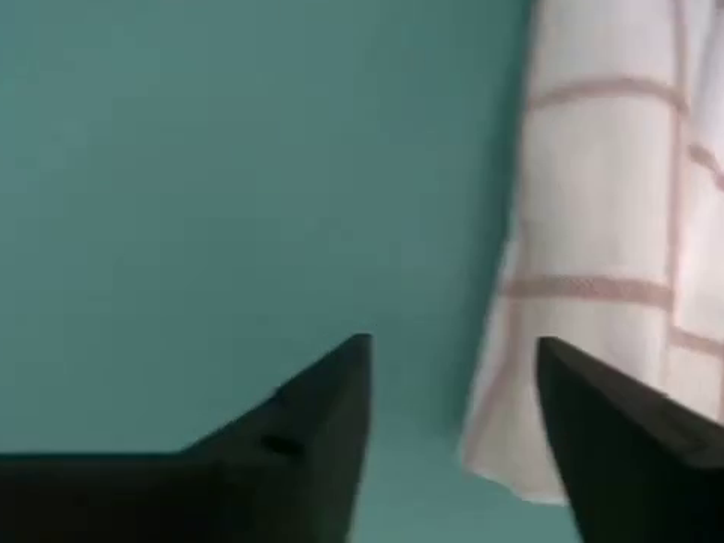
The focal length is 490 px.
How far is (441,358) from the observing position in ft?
0.637

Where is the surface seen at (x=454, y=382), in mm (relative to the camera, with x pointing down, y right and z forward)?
(45, 38, 194)

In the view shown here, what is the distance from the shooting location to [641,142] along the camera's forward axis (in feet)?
0.508

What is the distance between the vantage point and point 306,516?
6.2 cm

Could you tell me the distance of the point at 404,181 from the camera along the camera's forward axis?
0.653 feet

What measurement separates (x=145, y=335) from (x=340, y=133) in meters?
0.107

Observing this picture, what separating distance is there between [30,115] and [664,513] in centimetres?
22.5

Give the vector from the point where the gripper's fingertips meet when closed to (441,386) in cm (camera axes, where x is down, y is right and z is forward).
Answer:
(2.7, 1.2, 8.5)

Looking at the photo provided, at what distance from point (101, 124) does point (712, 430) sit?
20.9 centimetres

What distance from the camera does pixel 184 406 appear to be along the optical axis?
18.4cm

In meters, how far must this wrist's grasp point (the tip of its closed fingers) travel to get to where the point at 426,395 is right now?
0.090

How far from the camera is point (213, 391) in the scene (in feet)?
0.609

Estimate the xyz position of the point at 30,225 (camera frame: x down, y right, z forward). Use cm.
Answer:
(-1.7, -11.8, 18.5)

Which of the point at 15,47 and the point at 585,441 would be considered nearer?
the point at 585,441

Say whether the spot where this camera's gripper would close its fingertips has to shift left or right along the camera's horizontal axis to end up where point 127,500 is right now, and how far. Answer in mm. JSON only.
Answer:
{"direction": "left", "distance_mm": 37}

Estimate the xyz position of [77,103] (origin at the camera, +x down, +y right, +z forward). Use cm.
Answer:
(-6.3, -10.6, 19.1)

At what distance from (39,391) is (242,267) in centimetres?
8.1

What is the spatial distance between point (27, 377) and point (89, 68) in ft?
0.379

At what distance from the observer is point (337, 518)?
0.077 metres

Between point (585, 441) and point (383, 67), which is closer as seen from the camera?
point (585, 441)

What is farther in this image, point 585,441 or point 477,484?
point 477,484

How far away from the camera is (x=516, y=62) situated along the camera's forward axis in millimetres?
208

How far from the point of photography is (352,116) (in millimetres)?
200

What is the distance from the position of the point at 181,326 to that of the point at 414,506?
112 millimetres

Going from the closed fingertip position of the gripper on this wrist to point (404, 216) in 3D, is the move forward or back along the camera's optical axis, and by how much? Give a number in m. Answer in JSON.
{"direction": "forward", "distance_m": 0.090}
